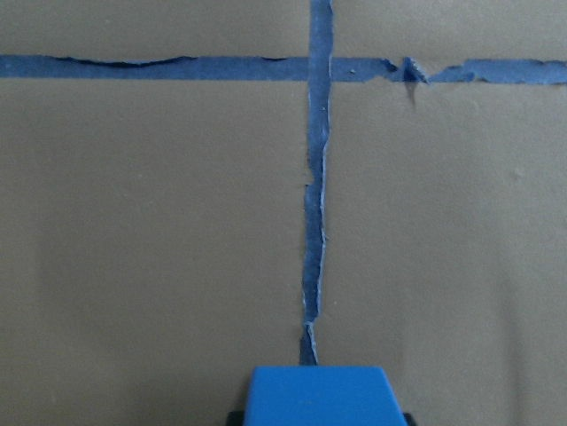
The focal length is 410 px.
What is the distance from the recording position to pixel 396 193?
168mm

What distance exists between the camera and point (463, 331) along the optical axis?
0.547 ft

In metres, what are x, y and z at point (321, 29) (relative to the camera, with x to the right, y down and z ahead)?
(0.015, -0.075, 0.169)

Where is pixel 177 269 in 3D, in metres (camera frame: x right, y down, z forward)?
(-0.045, 0.024, 0.173)

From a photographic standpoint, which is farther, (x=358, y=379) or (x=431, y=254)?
(x=431, y=254)

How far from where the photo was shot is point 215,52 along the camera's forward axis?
0.563 ft

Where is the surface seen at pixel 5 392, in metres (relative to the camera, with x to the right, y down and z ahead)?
(-0.122, 0.079, 0.177)

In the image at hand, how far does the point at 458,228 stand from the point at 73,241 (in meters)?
0.161

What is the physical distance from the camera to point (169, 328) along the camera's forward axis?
0.173 metres

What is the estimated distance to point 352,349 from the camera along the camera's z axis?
0.169 m

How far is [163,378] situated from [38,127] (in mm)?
120

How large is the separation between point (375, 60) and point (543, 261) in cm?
10.6

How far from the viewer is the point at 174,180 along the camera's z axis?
173 mm

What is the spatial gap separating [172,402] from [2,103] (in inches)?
5.83

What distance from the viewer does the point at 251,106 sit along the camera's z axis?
17.1cm

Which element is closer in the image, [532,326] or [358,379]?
[358,379]

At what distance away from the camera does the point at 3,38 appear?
177 millimetres

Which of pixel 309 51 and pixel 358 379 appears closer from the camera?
pixel 358 379

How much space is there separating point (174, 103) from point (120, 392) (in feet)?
0.410

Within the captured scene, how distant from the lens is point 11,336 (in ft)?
0.581

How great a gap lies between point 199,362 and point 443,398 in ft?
0.333
